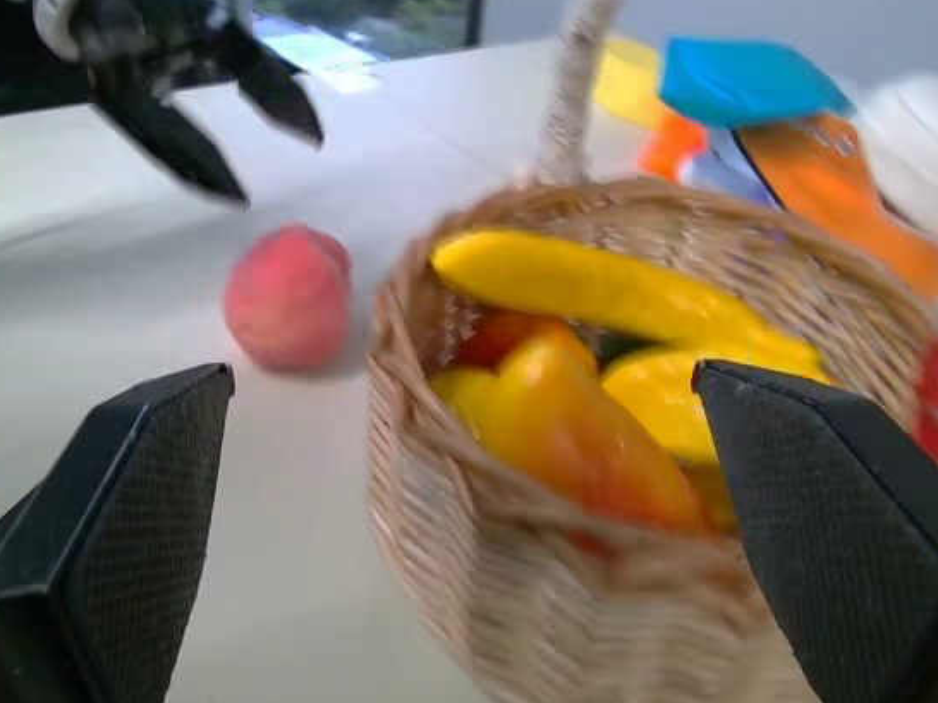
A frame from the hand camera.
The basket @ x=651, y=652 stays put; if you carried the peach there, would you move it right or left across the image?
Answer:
right
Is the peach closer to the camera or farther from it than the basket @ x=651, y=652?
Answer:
farther
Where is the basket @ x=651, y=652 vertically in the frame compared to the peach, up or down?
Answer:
down
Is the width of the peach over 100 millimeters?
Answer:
no
